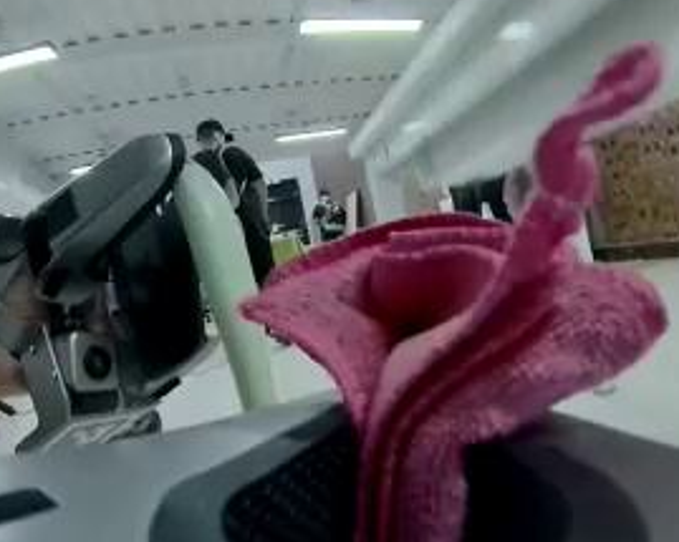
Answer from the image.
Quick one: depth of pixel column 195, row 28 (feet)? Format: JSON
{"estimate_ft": 10.5}
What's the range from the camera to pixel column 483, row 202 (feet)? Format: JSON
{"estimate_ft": 8.3}
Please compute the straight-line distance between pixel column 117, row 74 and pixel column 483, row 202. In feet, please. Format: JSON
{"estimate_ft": 13.4}
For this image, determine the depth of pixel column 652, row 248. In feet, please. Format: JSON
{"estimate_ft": 6.7}
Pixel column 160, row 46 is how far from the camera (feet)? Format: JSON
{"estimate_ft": 10.4}
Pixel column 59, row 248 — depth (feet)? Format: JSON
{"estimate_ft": 0.6}
